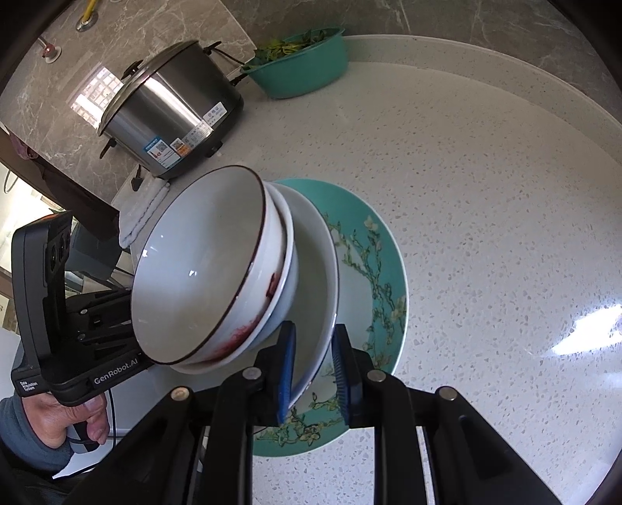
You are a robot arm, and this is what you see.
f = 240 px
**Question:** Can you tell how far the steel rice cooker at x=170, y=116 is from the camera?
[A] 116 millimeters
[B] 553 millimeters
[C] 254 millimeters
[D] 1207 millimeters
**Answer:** C

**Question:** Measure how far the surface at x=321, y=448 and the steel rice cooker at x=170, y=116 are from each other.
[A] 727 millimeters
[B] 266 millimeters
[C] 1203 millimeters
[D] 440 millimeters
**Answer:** D

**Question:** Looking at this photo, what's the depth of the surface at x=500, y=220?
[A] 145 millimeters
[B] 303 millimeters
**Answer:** A

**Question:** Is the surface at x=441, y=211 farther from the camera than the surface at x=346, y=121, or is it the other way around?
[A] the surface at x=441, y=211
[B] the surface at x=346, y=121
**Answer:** B

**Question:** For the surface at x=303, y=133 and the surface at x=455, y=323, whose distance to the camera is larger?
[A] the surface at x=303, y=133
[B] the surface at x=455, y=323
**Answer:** A

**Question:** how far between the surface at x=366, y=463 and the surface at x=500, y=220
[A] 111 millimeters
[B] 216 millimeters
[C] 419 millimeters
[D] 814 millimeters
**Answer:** B

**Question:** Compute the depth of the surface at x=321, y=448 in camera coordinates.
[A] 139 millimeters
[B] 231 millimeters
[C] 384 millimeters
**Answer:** A

